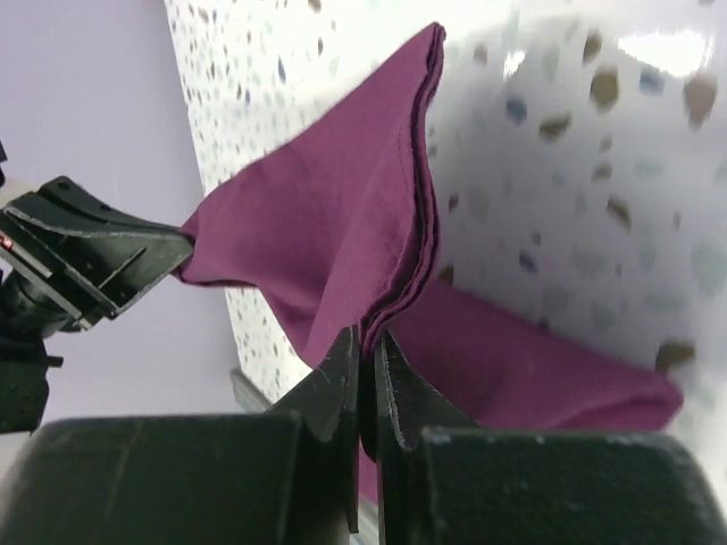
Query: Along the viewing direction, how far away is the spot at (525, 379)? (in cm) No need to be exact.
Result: 25 cm
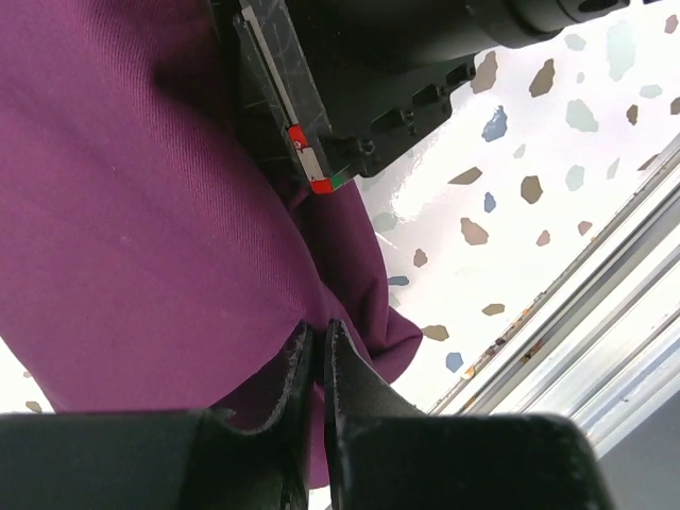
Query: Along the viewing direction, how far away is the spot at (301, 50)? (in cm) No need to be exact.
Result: 9 cm
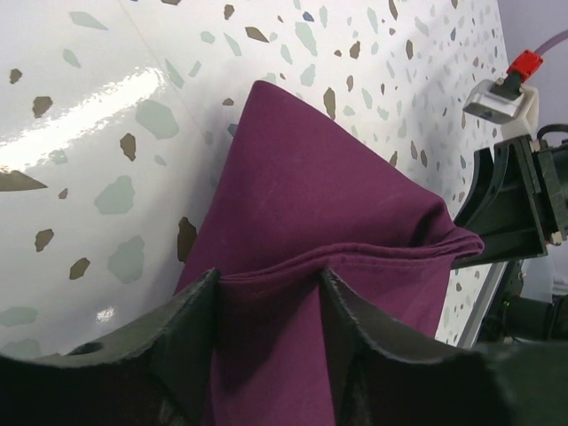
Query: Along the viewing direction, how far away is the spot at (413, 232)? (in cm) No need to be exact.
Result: 22 cm
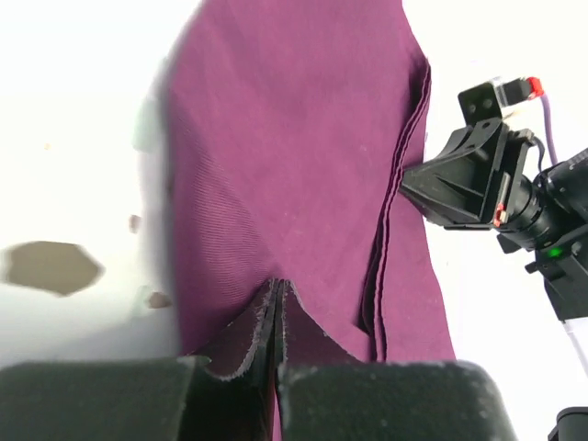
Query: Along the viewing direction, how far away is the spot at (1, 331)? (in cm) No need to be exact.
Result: 7 cm
